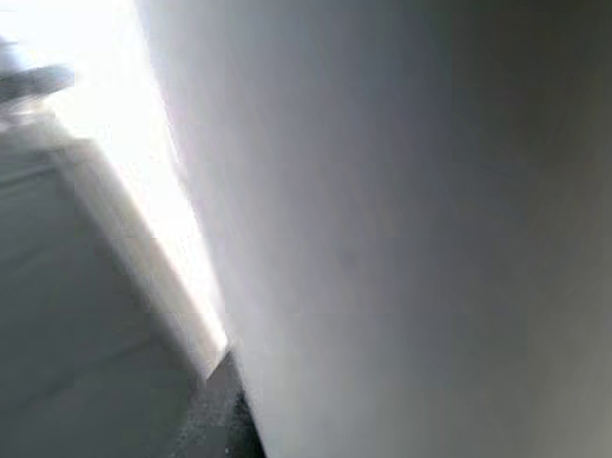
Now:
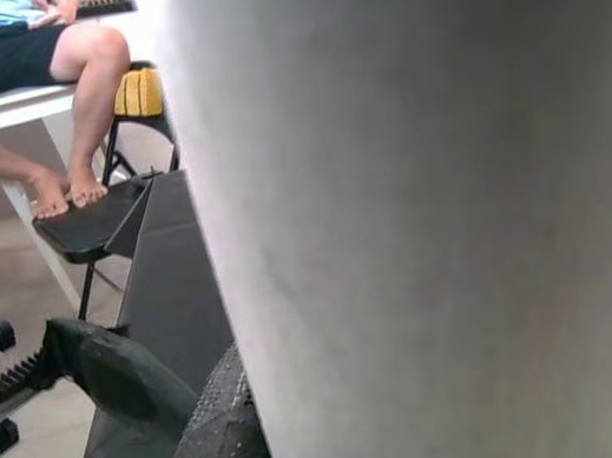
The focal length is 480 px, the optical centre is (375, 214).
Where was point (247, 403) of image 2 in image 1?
on the gripper
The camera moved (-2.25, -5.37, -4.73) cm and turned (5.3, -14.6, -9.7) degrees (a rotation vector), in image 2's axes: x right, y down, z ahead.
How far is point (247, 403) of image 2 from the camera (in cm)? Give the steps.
Match in image 1: it moves with the camera, so can't triangulate
Estimated depth: about 6.4 cm
